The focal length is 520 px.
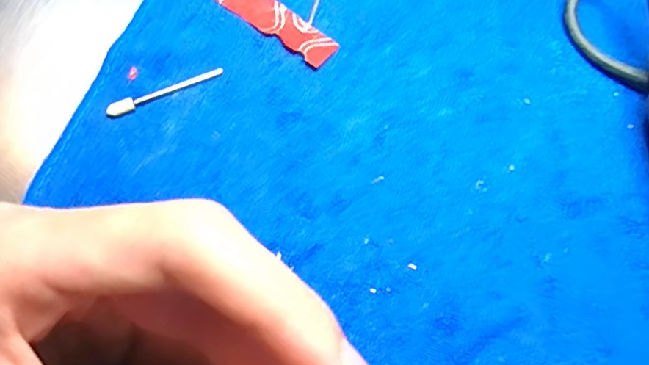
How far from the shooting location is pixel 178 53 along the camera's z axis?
8.30 inches

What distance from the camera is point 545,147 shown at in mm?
210

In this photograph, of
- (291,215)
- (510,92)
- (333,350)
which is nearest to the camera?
(333,350)

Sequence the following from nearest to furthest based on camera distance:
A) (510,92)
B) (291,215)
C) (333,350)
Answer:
(333,350) < (291,215) < (510,92)

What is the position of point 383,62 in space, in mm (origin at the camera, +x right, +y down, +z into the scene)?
(23, -48, 219)

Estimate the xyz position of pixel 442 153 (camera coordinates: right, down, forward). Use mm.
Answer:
(44, -11, 206)

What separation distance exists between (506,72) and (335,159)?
79mm

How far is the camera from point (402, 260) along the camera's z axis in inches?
7.44

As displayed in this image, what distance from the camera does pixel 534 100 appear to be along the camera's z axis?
21.8 cm

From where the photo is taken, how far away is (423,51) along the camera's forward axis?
8.78 inches

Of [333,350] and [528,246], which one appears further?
[528,246]

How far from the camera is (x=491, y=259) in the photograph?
7.53 inches

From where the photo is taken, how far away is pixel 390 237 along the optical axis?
19.2 cm

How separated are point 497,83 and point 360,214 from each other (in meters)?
0.08

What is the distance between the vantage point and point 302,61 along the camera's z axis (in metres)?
0.21

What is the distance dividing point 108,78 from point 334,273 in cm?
11.8

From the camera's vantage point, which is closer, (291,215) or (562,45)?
(291,215)

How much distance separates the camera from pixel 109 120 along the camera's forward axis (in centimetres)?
19.9

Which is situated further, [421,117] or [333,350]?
[421,117]

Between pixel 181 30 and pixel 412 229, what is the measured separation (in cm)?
12.4

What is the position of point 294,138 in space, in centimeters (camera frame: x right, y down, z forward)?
(-1.2, -1.7, 20.3)

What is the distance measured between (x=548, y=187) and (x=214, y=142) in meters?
0.12

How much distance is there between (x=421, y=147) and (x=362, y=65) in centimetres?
4.1
